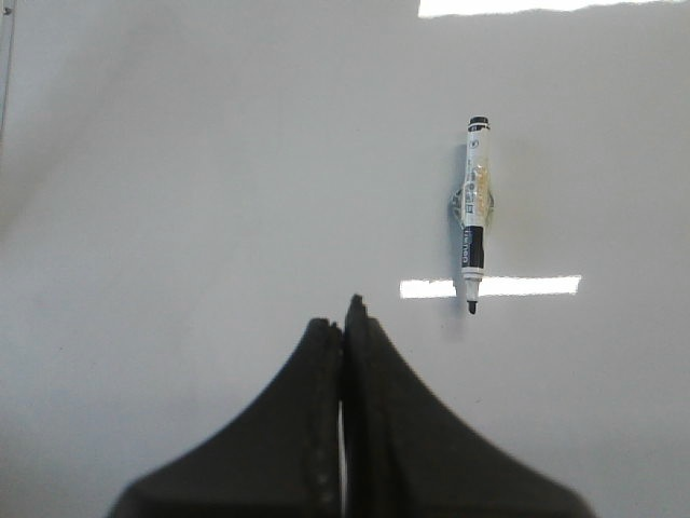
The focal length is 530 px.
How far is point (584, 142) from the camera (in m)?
0.39
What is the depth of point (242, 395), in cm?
36.1
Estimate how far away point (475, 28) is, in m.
0.41
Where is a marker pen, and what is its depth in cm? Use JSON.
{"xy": [475, 205], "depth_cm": 35.7}
